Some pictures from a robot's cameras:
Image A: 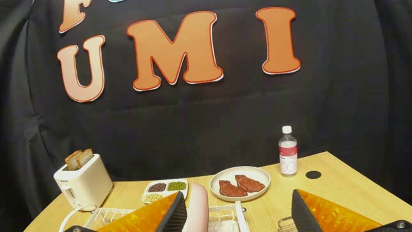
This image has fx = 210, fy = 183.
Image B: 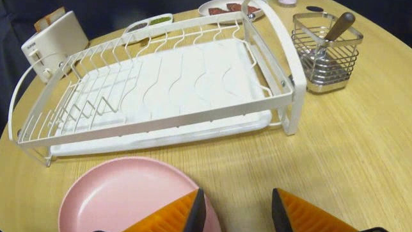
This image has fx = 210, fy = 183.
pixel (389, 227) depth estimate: 12 cm.
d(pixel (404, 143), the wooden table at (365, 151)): 7 cm.
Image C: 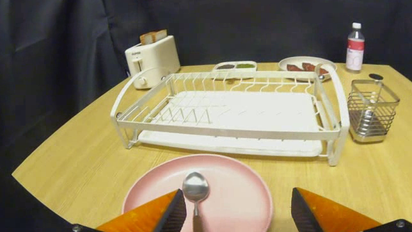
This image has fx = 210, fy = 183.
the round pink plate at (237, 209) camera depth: 24 cm.
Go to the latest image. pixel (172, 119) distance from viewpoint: 45 cm.
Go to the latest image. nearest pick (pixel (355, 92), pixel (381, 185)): Pixel (381, 185).
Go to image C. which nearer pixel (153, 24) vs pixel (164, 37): Pixel (164, 37).
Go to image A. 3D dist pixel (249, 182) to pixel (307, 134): 35 cm.
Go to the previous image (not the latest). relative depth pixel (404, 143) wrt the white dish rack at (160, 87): -15 cm.
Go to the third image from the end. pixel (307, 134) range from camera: 77 cm.
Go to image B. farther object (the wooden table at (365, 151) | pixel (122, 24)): Pixel (122, 24).
